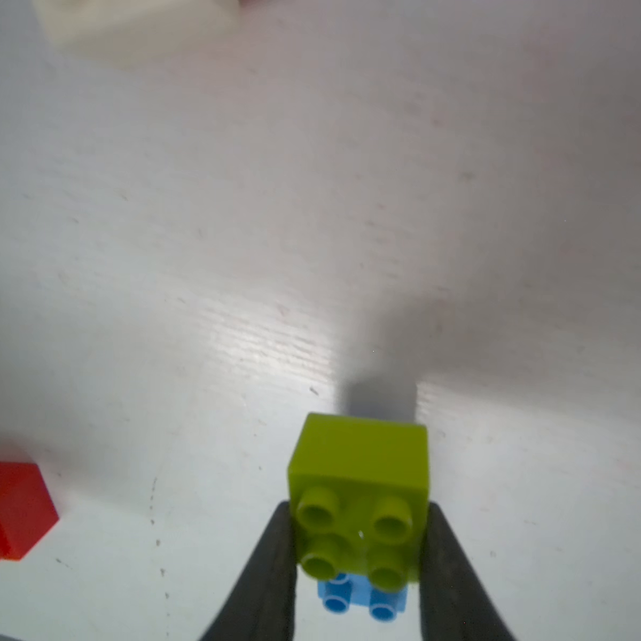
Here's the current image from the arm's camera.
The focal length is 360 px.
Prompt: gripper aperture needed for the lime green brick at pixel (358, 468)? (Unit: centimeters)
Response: 3.1 cm

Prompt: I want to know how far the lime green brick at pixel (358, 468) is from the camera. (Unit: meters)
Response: 0.082 m

